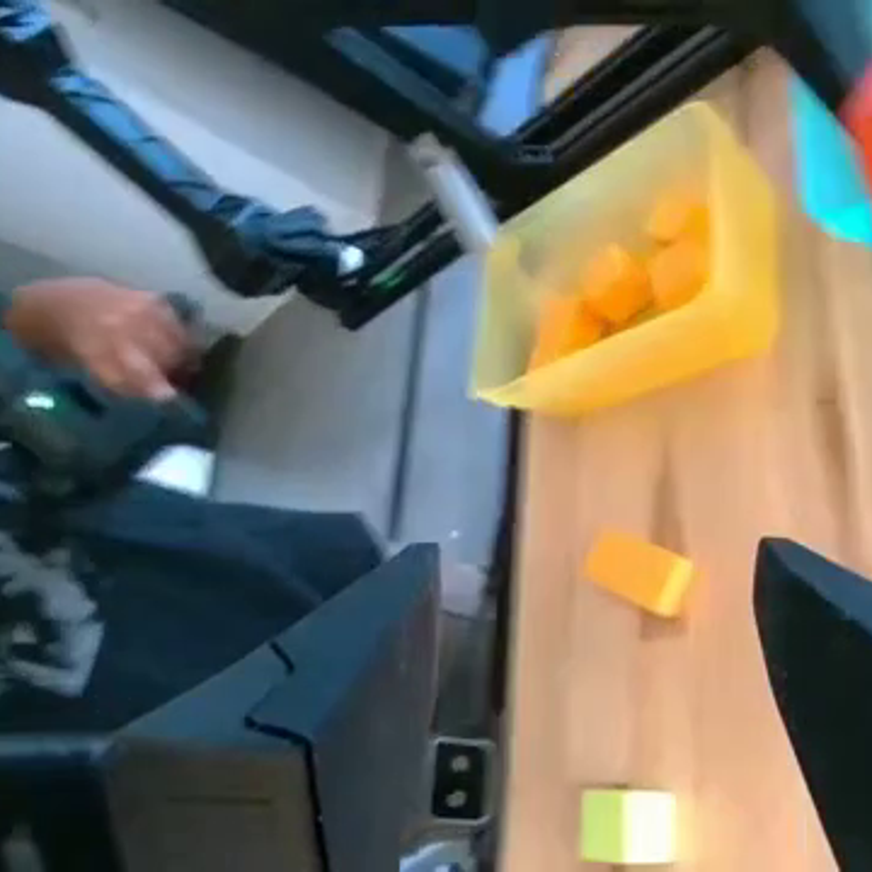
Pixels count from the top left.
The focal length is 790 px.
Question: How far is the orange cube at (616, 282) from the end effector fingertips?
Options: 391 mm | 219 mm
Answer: 391 mm

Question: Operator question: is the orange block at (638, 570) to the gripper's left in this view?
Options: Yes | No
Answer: No

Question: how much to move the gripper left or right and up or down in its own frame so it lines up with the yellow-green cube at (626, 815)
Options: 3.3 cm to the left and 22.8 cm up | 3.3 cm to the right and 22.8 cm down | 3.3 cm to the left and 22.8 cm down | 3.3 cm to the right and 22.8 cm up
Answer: 3.3 cm to the right and 22.8 cm down

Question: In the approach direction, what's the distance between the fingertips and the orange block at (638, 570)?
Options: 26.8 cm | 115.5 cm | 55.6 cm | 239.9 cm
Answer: 26.8 cm

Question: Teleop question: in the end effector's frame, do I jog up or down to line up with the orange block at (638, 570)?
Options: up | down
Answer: down

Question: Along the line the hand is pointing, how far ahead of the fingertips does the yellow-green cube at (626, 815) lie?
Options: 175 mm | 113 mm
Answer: 175 mm

